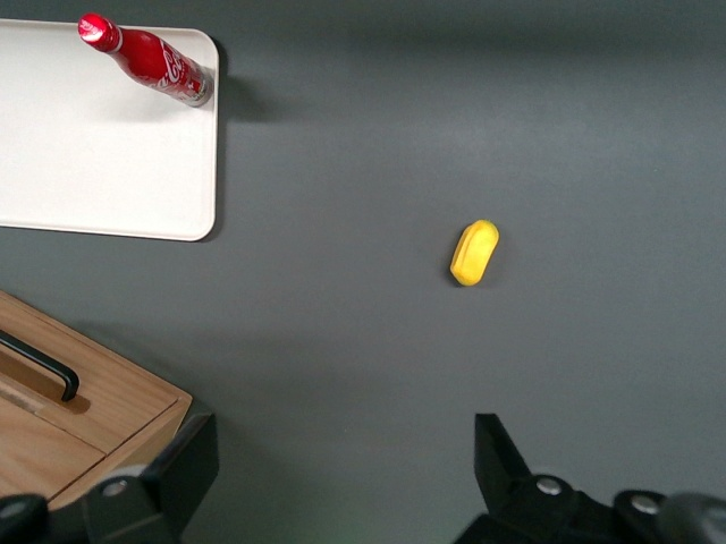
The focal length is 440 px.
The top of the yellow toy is 4.5 cm above the table.
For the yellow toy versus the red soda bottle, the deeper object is the yellow toy.
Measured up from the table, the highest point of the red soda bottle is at 18.1 cm.
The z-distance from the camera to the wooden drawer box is 52.3 cm.
